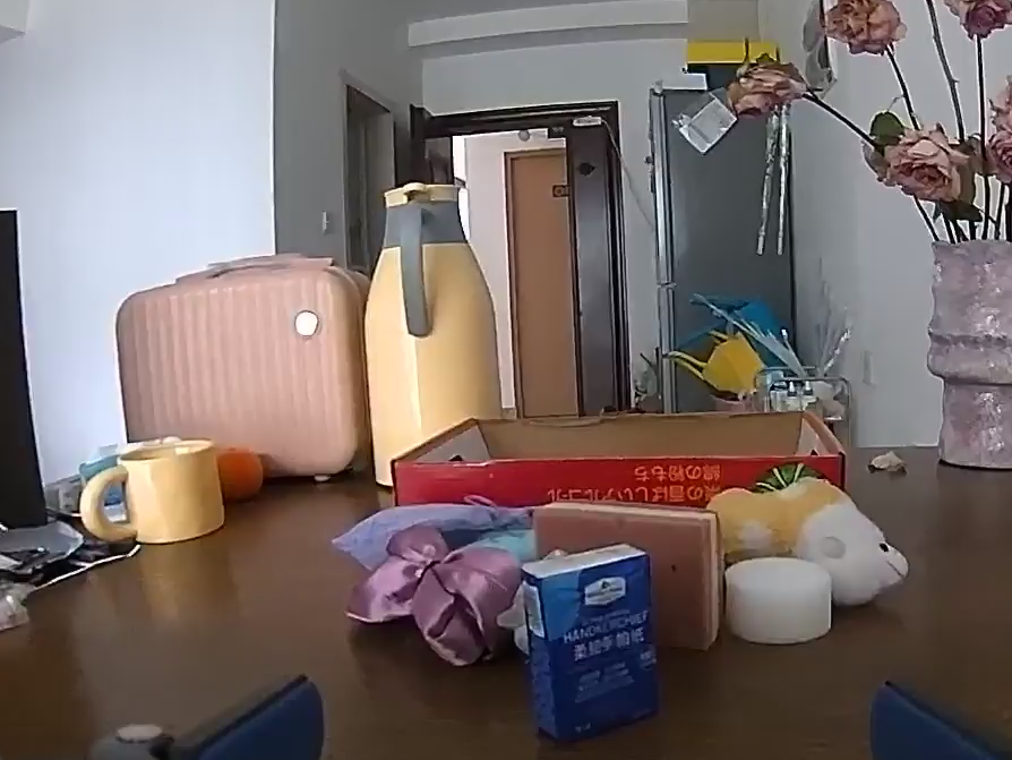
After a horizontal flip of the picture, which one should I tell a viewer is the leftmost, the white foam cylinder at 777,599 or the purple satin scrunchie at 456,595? the white foam cylinder
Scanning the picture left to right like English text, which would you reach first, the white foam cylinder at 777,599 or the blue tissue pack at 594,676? the blue tissue pack
